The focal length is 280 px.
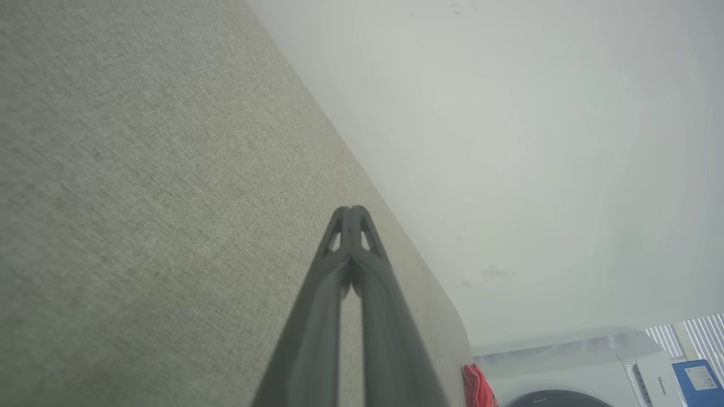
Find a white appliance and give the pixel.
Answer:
(571,373)

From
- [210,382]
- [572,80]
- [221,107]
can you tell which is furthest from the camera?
[572,80]

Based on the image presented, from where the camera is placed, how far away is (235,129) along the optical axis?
227 mm

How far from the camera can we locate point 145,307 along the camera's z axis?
0.445ft

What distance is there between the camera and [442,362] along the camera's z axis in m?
0.42

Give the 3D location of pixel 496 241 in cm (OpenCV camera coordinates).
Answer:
(38.7, 13.6, 78.6)

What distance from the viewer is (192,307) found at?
0.505 ft

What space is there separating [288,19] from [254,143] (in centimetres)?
40.1

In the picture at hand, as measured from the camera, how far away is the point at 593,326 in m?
0.95

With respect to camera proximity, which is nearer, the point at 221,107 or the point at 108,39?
the point at 108,39

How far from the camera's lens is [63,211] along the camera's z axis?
12.0 cm

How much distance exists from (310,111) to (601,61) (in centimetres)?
56.4

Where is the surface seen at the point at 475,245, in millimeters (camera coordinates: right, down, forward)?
(333, 150, 802)

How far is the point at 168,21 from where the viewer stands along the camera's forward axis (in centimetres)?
21.0

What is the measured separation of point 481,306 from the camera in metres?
0.97

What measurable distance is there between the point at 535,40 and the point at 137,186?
63.1cm

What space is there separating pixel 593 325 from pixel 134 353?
1.32 meters

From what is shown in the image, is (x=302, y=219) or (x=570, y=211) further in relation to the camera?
(x=570, y=211)
